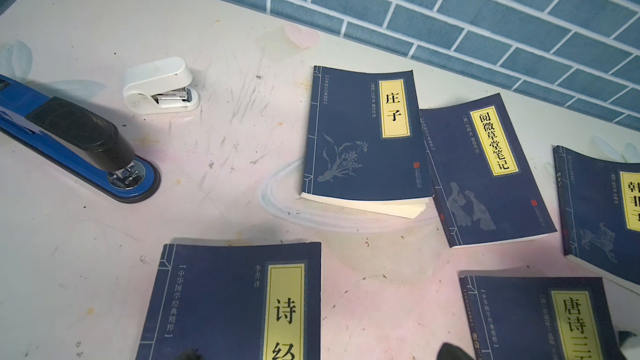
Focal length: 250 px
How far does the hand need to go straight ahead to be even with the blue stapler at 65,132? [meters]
0.115 m.
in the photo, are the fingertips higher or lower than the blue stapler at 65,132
Lower.
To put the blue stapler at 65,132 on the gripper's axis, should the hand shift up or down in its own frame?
Up.
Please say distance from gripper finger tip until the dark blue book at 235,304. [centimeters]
11.3 cm.
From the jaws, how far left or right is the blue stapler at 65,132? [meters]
0.177 m left.
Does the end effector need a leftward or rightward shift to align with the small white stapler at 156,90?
Left.
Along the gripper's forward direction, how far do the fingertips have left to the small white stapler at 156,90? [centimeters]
19.8 cm.
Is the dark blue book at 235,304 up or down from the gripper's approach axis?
Down.
